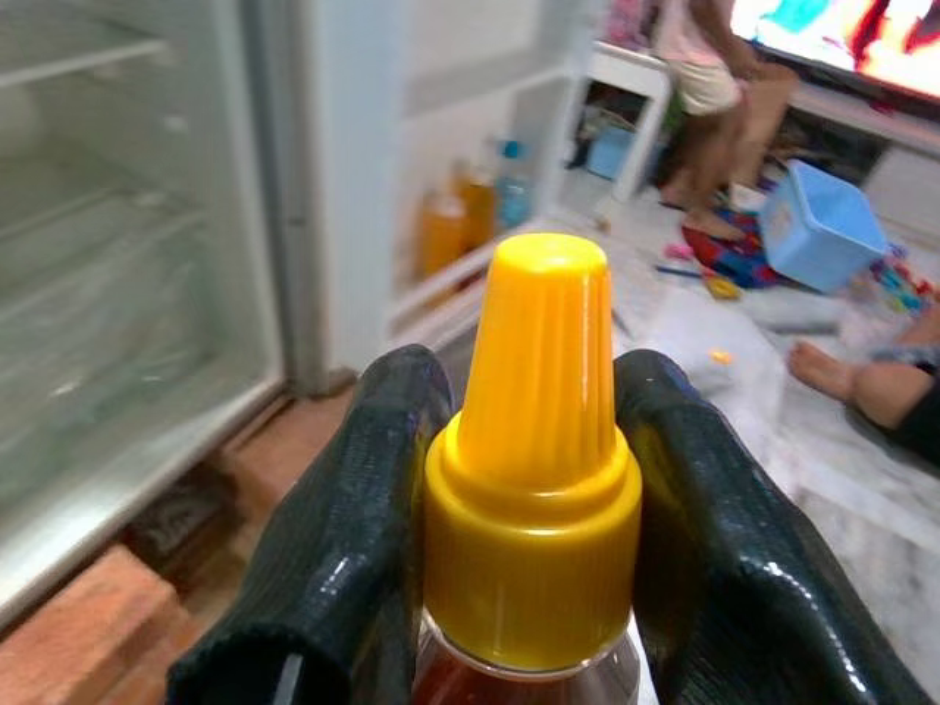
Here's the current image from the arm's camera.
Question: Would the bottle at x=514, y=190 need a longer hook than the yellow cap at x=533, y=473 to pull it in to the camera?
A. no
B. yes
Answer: B

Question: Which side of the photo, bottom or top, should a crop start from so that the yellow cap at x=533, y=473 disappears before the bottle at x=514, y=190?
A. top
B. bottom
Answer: B

